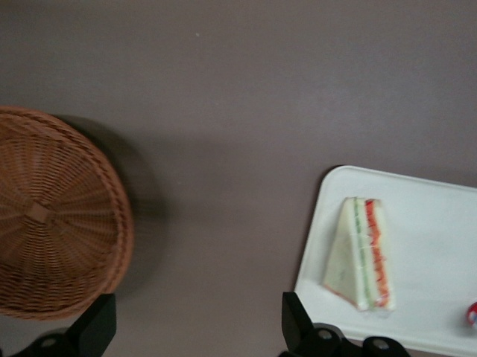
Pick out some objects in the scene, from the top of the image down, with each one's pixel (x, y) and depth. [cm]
- white tray: [432, 224]; 41.0 cm
- brown wicker basket: [66, 231]; 41.5 cm
- sandwich: [357, 271]; 36.6 cm

